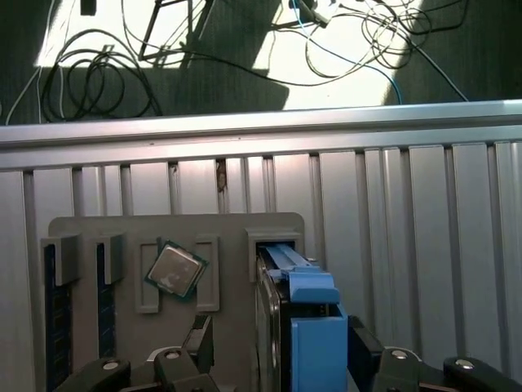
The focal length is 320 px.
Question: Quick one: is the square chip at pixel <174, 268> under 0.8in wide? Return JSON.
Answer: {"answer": false}

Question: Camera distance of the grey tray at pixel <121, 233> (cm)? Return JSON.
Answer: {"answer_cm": 25.8}

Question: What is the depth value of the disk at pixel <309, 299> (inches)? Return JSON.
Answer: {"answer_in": 4.6}

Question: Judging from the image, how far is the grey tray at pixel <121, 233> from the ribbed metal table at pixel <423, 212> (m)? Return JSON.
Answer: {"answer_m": 0.257}

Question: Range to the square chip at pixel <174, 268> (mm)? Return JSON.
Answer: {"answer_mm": 250}

